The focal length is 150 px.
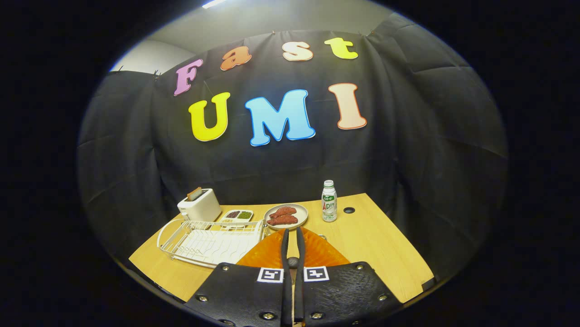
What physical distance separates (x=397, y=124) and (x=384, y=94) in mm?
218

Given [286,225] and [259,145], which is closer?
[286,225]

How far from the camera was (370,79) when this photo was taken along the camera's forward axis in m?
0.632

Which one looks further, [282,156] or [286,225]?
[282,156]

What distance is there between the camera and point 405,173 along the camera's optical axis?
684 millimetres

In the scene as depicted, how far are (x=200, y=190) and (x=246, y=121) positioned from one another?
50.0cm

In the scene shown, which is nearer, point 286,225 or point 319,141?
point 286,225

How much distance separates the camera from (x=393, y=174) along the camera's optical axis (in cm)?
77.1

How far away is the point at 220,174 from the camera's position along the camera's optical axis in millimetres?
821

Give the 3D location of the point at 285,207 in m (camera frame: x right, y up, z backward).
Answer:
(-0.041, -0.217, -0.710)

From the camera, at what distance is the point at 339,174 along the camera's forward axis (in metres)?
0.785

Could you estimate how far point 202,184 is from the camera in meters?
0.840

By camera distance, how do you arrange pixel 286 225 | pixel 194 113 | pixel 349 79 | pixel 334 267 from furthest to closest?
pixel 194 113 → pixel 349 79 → pixel 286 225 → pixel 334 267

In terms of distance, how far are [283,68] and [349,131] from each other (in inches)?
21.95

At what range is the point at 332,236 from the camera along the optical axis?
1.590 ft

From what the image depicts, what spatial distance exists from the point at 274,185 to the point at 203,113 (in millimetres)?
677

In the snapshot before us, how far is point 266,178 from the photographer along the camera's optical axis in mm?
818

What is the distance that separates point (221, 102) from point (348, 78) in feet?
2.466

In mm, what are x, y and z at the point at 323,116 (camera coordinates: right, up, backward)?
(154, 314, -717)

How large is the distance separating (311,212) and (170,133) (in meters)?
1.117

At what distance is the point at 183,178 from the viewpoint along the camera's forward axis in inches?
32.73

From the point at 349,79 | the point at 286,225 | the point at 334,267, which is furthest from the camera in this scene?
the point at 349,79

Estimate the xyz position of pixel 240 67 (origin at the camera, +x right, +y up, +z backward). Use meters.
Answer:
(-0.330, 0.715, -0.661)
